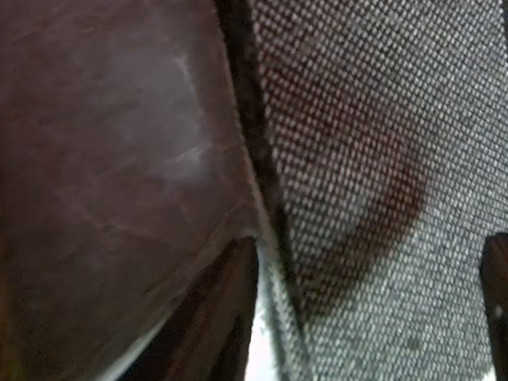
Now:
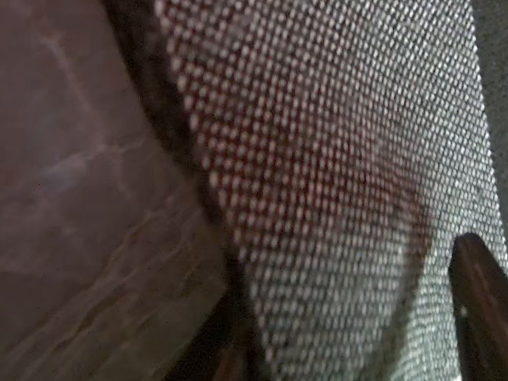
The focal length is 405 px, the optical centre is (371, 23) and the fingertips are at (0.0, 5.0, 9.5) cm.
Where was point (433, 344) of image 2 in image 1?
[463, 334]
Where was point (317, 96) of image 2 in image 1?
[357, 102]
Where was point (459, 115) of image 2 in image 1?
[492, 131]
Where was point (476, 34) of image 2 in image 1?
out of view
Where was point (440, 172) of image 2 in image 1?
[475, 181]
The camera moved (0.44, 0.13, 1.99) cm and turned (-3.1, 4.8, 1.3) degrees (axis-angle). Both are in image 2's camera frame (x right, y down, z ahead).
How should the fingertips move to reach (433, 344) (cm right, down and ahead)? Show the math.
Match in image 1: (463, 334)
Lens distortion: small
Without the rotation = (463, 334) rotated by (3.1, -4.8, -1.3) degrees = (431, 294)
Shift in y = 294 - 344 = -50 px
Pixels from centre = 294 - 23 = 271 px
Depth = (focal length * move down - pixels from centre * move ahead) / shift = (405 * 0.13 - 271 * 1.99) / (-50) = (52.65 - 539.29) / (-50) = -486.64 / (-50) = 9.7 cm
Right of the camera ≈ 1.5 cm
Down from the camera ≈ 7.2 cm
Offset = (right, down, depth) - fingertips = (1.5, 7.2, 9.7) - (0.0, 5.0, 9.5) = (1.5, 2.2, 0.2) cm
Would closing now pinch that exact spot? no
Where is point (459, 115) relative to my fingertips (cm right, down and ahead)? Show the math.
Match in image 1: (492, 131)
Lens distortion: small
Without the rotation = (492, 131) rotated by (3.1, -4.8, -1.3) degrees = (457, 104)
Shift in y = 104 - 115 = -11 px
Pixels from centre = 104 - 23 = 81 px
Depth = (focal length * move down - pixels from centre * move ahead) / shift = (405 * 0.13 - 81 * 1.99) / (-11) = (52.65 - 161.19) / (-11) = -108.54 / (-11) = 9.9 cm
Right of the camera = (x - centre x) * depth / focal length = (459 - 371) * 9.9 / 405 = 2.2 cm
Down from the camera = (y - centre y) * depth / focal length = (115 - 23) * 9.9 / 405 = 2.2 cm
Offset = (right, down, depth) - fingertips = (2.2, 2.2, 9.9) - (0.0, 5.0, 9.5) = (2.2, -2.8, 0.4) cm
Would closing now pinch that exact spot? no
